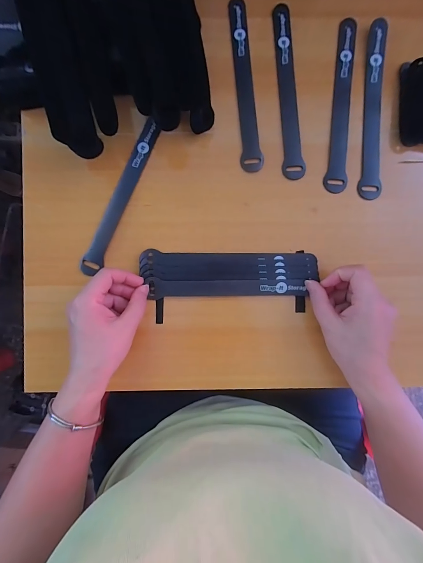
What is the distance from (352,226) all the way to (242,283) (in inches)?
5.95

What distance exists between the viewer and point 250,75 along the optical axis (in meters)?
0.339

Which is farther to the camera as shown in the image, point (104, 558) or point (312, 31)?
point (312, 31)

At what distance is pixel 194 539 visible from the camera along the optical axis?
0.161m

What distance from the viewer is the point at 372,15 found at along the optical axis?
352 millimetres

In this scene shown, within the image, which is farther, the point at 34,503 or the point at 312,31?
the point at 312,31

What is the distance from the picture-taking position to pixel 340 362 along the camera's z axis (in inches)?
11.40

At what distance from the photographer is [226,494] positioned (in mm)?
179

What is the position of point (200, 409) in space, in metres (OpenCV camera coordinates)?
(-0.014, 0.166, 0.361)

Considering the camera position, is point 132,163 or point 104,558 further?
point 132,163

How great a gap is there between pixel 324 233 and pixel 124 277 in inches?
9.22

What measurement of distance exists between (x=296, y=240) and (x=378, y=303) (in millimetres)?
109

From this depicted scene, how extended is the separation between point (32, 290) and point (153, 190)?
0.185 m

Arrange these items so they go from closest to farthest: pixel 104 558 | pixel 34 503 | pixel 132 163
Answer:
pixel 104 558
pixel 34 503
pixel 132 163

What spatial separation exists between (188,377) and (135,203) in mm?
214

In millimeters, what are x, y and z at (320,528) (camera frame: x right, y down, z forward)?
(62, 142, 160)

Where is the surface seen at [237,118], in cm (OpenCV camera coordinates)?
(3.1, -19.6, 33.5)

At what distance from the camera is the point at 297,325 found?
0.320 m

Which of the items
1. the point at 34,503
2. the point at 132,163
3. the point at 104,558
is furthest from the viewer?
the point at 132,163

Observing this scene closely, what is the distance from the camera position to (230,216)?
32.7cm

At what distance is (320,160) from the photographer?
333 millimetres

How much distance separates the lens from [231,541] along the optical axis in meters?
0.163

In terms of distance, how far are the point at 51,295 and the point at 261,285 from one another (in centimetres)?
25.5
